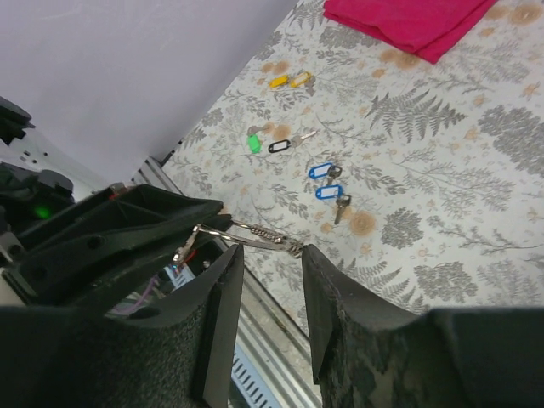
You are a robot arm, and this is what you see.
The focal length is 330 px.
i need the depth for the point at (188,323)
Looking through the camera, the point at (188,323) is about 6.2cm away.
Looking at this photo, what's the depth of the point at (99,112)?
The image puts the point at (99,112) at a depth of 74.0cm.
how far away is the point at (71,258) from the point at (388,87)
distance from the point at (388,87) to the point at (71,258) is roughly 55.7cm
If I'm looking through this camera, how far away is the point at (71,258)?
The distance from the camera to the point at (71,258) is 19.5cm.
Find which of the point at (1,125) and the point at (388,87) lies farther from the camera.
Between the point at (1,125) and the point at (388,87), the greater distance from the camera belongs to the point at (388,87).
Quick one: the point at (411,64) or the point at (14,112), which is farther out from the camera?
Ranking the point at (14,112) and the point at (411,64) by depth, the farther comes out as the point at (411,64).
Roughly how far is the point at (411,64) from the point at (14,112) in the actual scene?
As the crow flies, the point at (411,64) to the point at (14,112) is 63.0cm.
